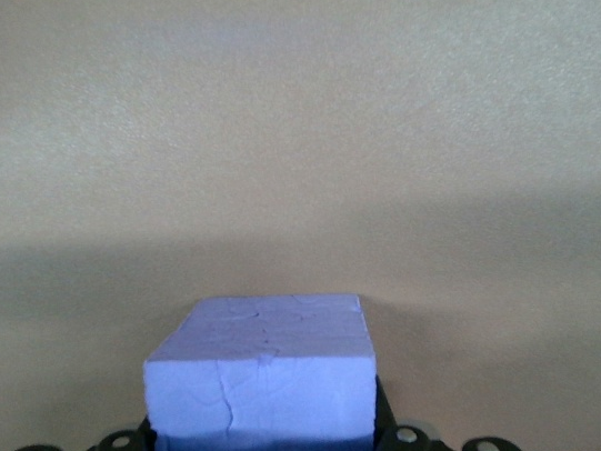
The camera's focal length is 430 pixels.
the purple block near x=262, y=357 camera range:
11 cm
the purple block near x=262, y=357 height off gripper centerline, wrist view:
3 cm up
